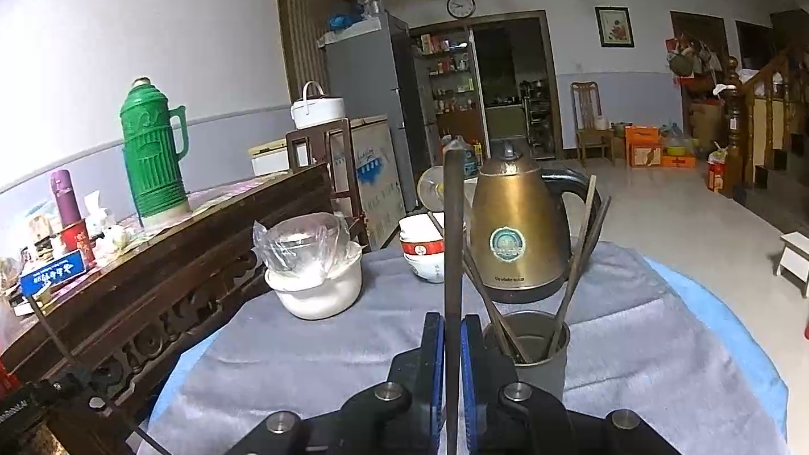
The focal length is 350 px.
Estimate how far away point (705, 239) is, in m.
1.750
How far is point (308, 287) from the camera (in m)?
0.502
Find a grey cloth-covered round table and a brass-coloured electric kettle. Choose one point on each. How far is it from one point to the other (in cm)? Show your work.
Grey cloth-covered round table: at (641, 376), depth ≈ 32.8 cm
Brass-coloured electric kettle: at (519, 239), depth ≈ 48.9 cm
Offset in the image plane ≈ 19.3 cm
Depth offset = 48.9 - 32.8 = 16.1 cm
Total distance = √(offset in the image plane² + depth offset²) = √(19.3² + 16.1²) = 25.1 cm
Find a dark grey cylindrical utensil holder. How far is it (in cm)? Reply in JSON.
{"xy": [535, 350], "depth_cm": 31.3}
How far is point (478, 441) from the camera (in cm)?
6.8
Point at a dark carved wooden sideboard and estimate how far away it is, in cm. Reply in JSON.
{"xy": [158, 285], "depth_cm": 44.6}
